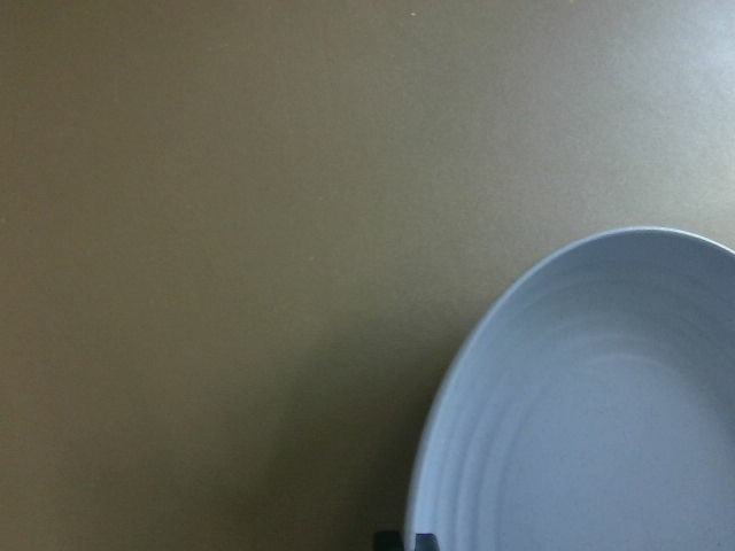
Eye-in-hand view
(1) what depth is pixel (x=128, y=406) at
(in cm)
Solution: Approximately 15.9 cm
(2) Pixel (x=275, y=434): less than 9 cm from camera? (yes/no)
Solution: No
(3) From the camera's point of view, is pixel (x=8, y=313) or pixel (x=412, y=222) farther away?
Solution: Pixel (x=412, y=222)
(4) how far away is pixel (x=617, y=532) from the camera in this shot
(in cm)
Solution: Approximately 19.8 cm
